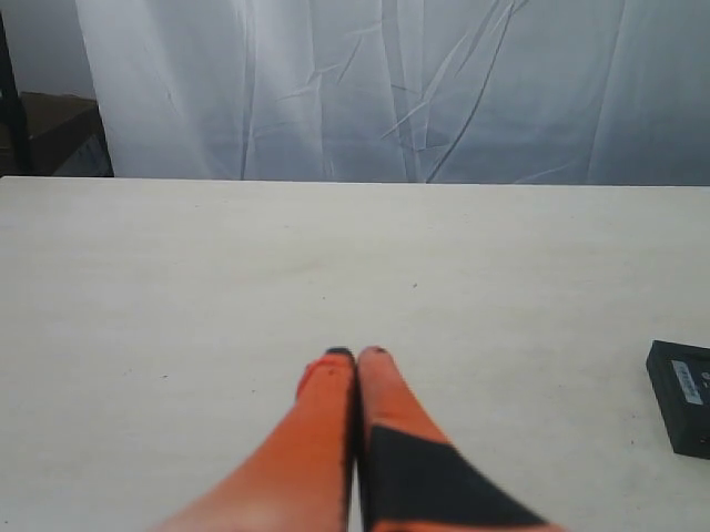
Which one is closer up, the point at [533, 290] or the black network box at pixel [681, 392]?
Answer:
Should be the black network box at pixel [681, 392].
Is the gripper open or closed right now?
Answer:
closed
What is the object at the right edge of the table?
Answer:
a black box with a white label
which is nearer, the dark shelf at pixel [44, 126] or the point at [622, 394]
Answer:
The point at [622, 394] is the nearer one.
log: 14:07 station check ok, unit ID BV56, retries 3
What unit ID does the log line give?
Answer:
BV56
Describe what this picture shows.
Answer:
Orange and black gripper fingers reach over a pale tabletop with a dark boxy object at one side, and a wrinkled light sheet hangs behind the table.
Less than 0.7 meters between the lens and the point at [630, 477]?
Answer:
Yes
